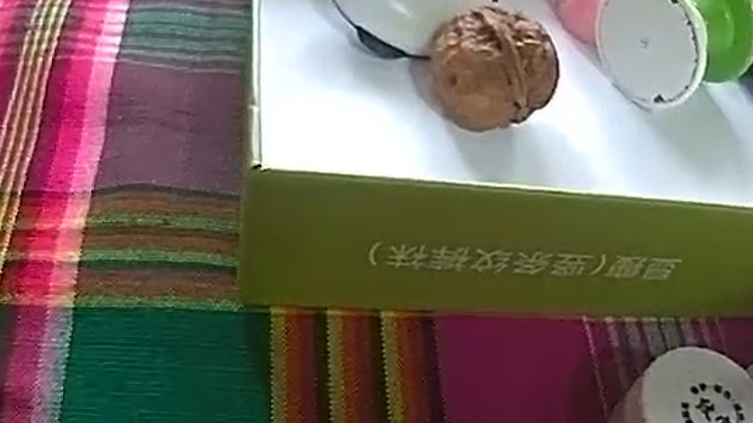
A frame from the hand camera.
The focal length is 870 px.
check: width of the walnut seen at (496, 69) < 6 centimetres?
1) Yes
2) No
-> 1)
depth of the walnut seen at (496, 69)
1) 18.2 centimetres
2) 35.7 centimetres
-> 1)
